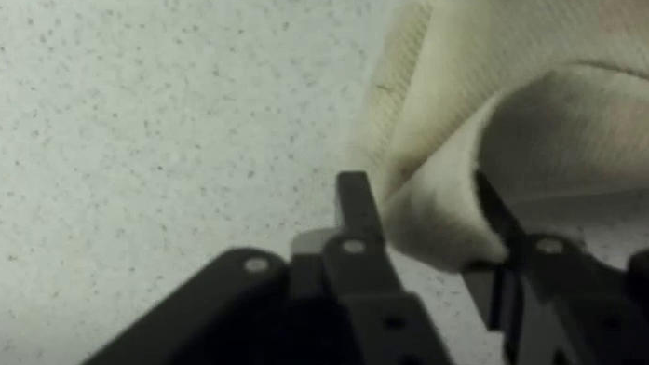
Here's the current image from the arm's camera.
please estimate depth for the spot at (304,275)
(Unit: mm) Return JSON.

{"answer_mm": 129}

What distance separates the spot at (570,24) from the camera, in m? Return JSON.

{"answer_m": 0.155}

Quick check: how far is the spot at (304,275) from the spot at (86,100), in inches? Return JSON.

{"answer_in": 5.2}

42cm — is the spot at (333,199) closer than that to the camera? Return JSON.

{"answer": true}

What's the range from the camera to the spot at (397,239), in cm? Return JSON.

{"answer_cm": 18.2}

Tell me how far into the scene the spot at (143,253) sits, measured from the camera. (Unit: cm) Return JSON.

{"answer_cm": 26.1}

